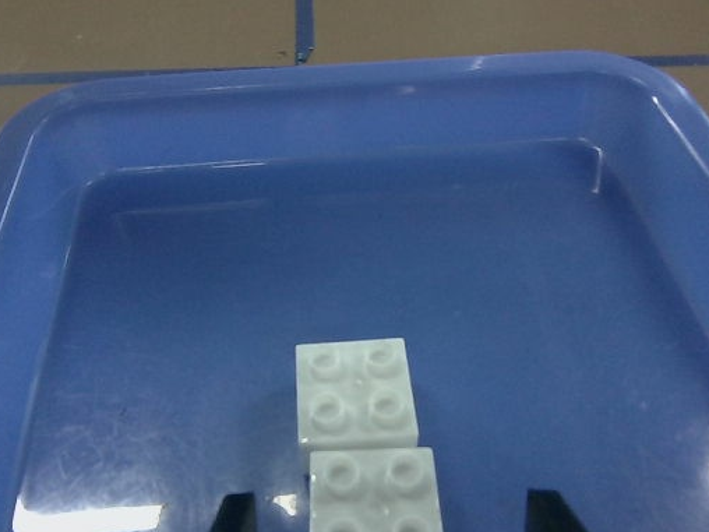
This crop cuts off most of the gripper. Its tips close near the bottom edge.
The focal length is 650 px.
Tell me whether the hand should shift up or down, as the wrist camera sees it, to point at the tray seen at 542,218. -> Up.
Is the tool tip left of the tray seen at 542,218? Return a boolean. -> True
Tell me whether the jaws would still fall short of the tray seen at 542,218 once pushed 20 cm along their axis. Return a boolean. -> False
